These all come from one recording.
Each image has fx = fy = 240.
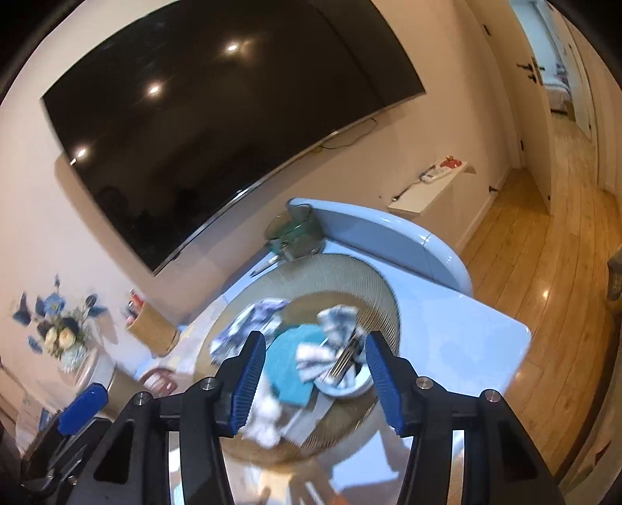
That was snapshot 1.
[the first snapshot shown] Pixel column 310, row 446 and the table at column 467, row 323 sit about 21.8 centimetres from each other.
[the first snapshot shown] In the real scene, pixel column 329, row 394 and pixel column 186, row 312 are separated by 50.7 centimetres, point to point.
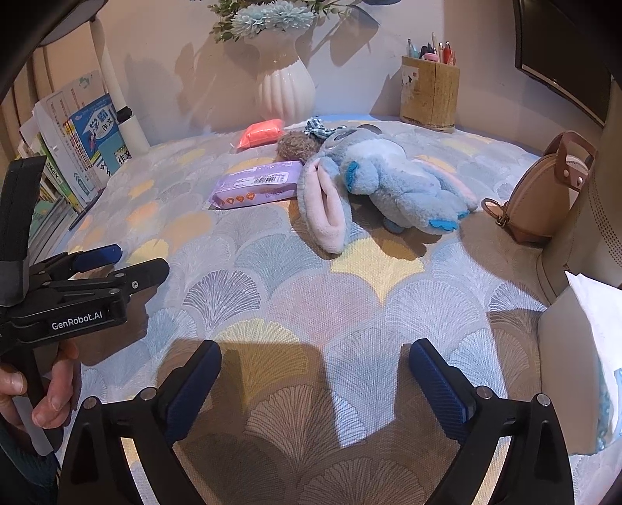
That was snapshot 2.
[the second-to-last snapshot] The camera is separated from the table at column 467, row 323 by 23.4 centimetres.
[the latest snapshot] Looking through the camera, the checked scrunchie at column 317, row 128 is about 19.8 centimetres away.
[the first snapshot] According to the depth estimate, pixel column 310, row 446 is 19.4 centimetres from the camera.
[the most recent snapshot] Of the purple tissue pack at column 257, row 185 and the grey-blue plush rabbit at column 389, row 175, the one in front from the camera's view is the grey-blue plush rabbit.
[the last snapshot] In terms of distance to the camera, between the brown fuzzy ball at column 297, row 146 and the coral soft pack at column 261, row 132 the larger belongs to the coral soft pack.
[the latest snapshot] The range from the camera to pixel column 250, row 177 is 18.9 centimetres.
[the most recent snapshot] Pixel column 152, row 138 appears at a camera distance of 40.2 centimetres.
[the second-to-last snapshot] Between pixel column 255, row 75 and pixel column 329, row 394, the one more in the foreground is pixel column 329, row 394.
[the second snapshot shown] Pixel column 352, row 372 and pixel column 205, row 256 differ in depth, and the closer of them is pixel column 352, row 372.
